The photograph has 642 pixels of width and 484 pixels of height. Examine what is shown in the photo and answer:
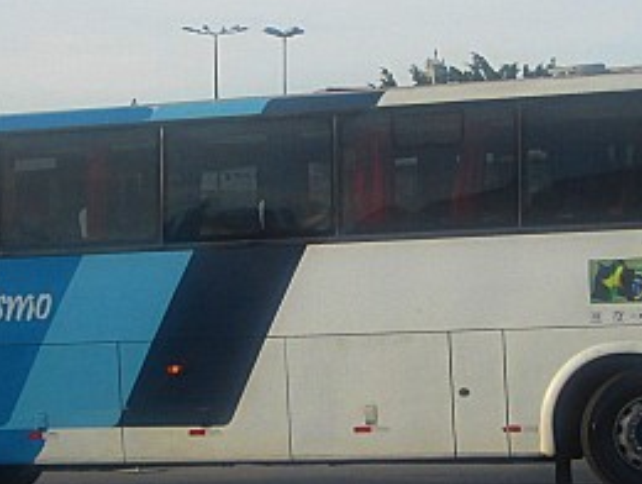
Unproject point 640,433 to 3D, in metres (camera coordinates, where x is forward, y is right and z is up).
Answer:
(20.16, 2.53, -1.51)

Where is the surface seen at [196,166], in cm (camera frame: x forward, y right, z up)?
(2155, -106, 64)

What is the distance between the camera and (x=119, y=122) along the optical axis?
22.0 meters

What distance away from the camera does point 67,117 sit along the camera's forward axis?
2216 centimetres

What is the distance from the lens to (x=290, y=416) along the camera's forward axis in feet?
69.7

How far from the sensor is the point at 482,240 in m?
20.7

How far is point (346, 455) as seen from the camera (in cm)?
2113

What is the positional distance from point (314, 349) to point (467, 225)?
166cm

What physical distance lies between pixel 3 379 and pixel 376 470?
20.8 feet

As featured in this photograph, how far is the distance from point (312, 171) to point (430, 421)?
7.54 ft

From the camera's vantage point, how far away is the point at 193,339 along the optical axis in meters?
21.6

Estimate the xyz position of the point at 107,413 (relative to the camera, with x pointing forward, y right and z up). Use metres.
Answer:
(21.89, -1.84, -1.48)

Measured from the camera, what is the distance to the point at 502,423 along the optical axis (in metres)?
20.6

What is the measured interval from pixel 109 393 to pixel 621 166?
4.87 meters

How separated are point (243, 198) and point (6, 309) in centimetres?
243

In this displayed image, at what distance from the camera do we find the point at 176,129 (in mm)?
21693

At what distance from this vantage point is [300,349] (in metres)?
21.2

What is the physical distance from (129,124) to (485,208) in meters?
3.28
